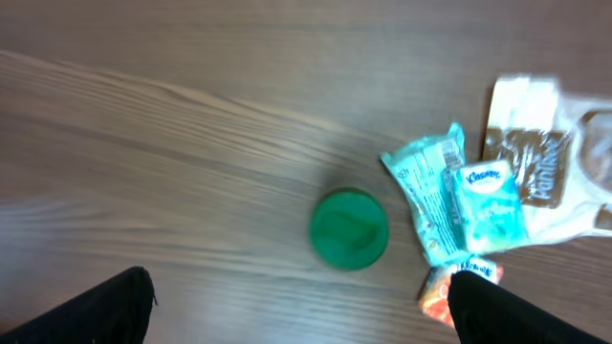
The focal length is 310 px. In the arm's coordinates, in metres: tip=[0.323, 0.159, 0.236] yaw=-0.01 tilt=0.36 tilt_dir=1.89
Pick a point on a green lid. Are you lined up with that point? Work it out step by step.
Green lid: at (349, 225)
Spot straight below the gripper: (327, 195)
Offset right in the picture ~ 0.018 m
Offset up in the picture ~ -0.025 m
Picture right, in the arm's axes = (cos(yaw), sin(yaw)) = (cos(-0.01), sin(-0.01)) = (1.000, -0.010)
Picture up, in the arm's axes = (-sin(yaw), cos(yaw)) = (0.010, 1.000)
Move = offset right * picture right + offset up * picture up = 0.018 * (1.000, -0.010) + (-0.025) * (0.010, 1.000) = (0.018, -0.025) m
Goal = tip + move = (0.323, 0.159) + (0.018, -0.025) = (0.341, 0.134) m
Length of the move = sqrt(0.018**2 + (-0.025)**2) = 0.031 m
Lined up (within 0.02 m)? 0.031 >= 0.02, so no
